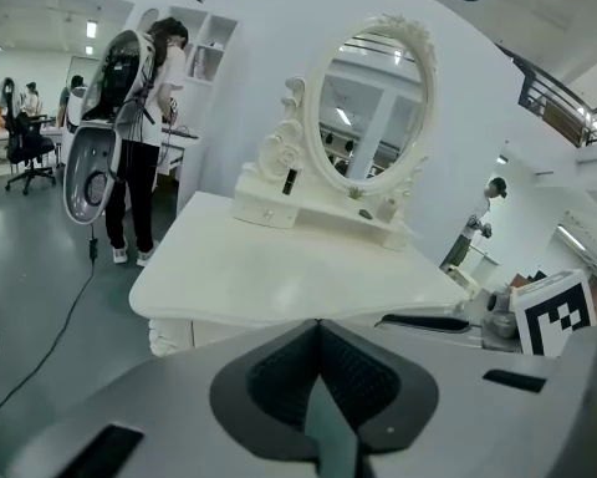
[request] what is the distance from camera to the spot at pixel (x=187, y=126) minus the distance to the spot at pixel (x=368, y=210)
Use a full sentence.
[reply] The distance from the camera to the spot at pixel (x=187, y=126) minus the distance to the spot at pixel (x=368, y=210) comes out to 86.4 cm.
[request] Now determine: the spot at pixel (x=217, y=238) or the spot at pixel (x=473, y=254), which is farther from the camera? Use a full sentence.
[reply] Of the two, the spot at pixel (x=217, y=238) and the spot at pixel (x=473, y=254), the farther is the spot at pixel (x=473, y=254).
[request] How far is the spot at pixel (x=223, y=184) beyond the spot at pixel (x=435, y=157) as seen from the camera? Use a full sentence.
[reply] Relative to the spot at pixel (x=435, y=157), the spot at pixel (x=223, y=184) is further back by 93.8 cm.
[request] How far from the camera would you say the spot at pixel (x=418, y=204) is? Use a full sentence.
[reply] Along the camera's viewing axis, the spot at pixel (x=418, y=204) is 80.0 cm out.
[request] Distance, the spot at pixel (x=418, y=204) to the spot at pixel (x=368, y=210)? Use a full sentence.
[reply] distance from the spot at pixel (x=418, y=204) to the spot at pixel (x=368, y=210) is roughly 35.5 cm
[request] Find the real distance, not the image one, between the spot at pixel (x=187, y=126) and the spot at pixel (x=217, y=238). Use a full sentence.
[reply] The real-world distance between the spot at pixel (x=187, y=126) and the spot at pixel (x=217, y=238) is approximately 180.9 cm.
